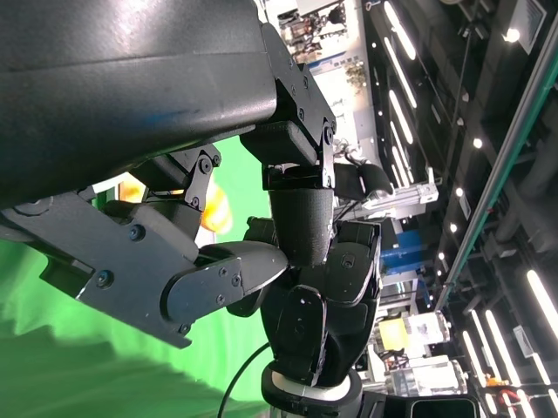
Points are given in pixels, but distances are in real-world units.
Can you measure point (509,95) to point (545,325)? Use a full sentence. Measured in 3D, the distance from point (509,95) to point (545,325) is 302.4 cm.
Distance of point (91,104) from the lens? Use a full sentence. The range from the camera to point (91,104) is 6.4 cm.
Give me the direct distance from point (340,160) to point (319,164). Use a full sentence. In the real scene, point (340,160) and point (319,164) are separated by 236.6 cm, point to point.
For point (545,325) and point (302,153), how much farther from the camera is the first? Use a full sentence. Along the viewing axis, point (545,325) lies beyond point (302,153) by 431.1 cm.
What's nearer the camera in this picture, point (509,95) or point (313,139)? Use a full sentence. In this photo, of point (509,95) and point (313,139), the one closer to the camera is point (313,139).
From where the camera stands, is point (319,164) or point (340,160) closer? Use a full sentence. Of point (319,164) and point (340,160), the one in front from the camera's view is point (319,164).
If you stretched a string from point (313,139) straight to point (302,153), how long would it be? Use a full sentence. The distance separating point (313,139) and point (302,153) is roughly 0.8 cm.
